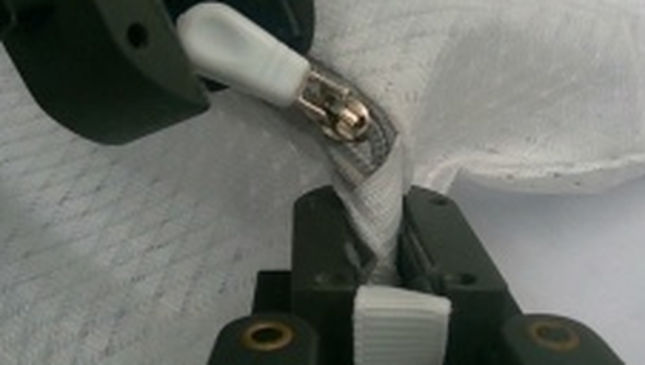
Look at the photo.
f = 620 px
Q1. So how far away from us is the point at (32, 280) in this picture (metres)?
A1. 0.144 m

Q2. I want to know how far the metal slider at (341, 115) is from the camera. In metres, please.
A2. 0.092 m

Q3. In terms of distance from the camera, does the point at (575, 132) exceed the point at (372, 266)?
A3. Yep

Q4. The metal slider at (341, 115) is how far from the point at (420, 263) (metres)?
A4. 0.025 m

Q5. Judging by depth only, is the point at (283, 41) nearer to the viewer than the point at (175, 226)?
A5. Yep

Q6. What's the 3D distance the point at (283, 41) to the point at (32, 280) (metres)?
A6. 0.092 m

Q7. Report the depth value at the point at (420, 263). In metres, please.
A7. 0.083 m

